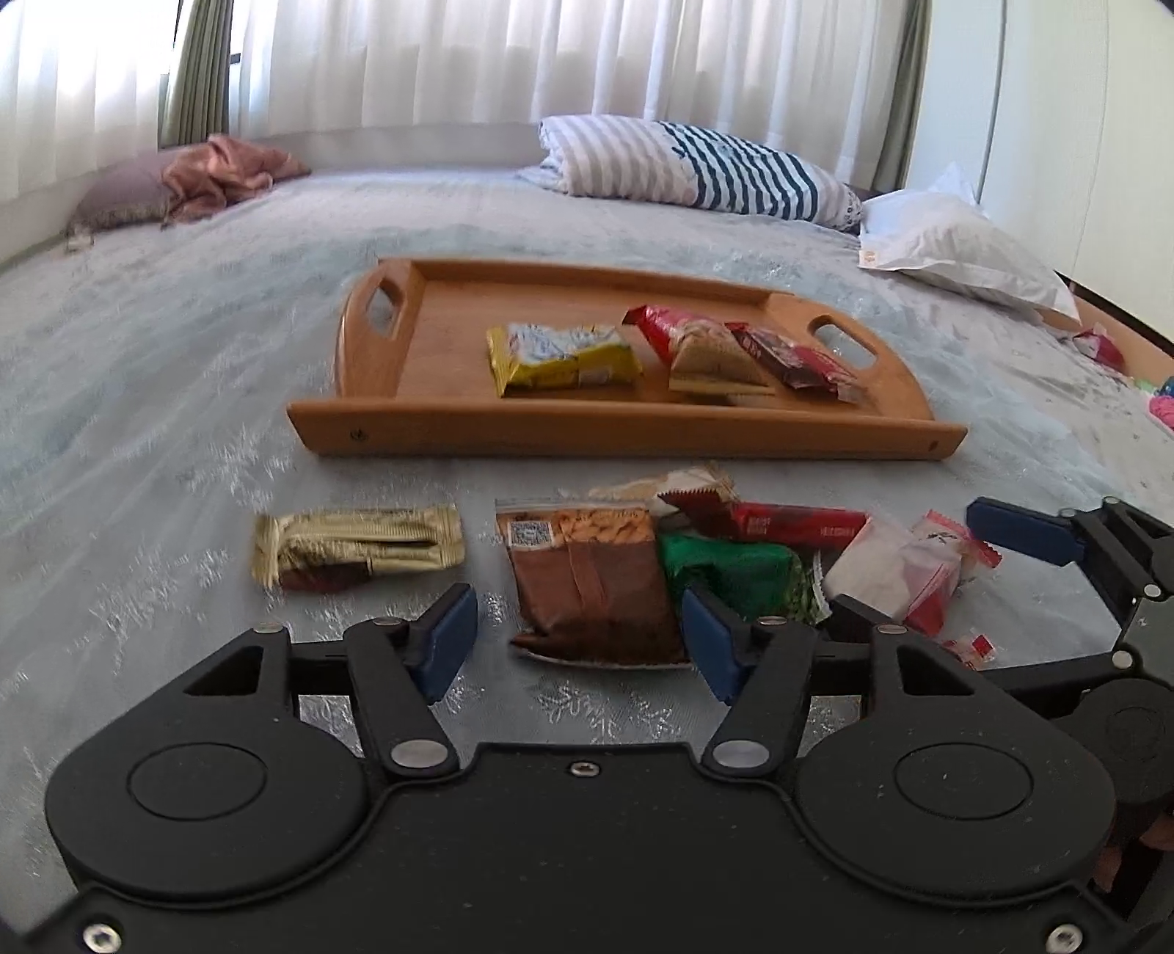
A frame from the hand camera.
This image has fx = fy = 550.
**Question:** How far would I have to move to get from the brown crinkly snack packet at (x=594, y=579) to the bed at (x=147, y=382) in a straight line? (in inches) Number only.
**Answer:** 12

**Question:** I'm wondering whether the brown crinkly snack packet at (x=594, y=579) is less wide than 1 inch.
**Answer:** No.

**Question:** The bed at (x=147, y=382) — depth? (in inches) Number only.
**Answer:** 10

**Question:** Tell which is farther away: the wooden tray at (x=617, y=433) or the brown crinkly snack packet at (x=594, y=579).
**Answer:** wooden tray

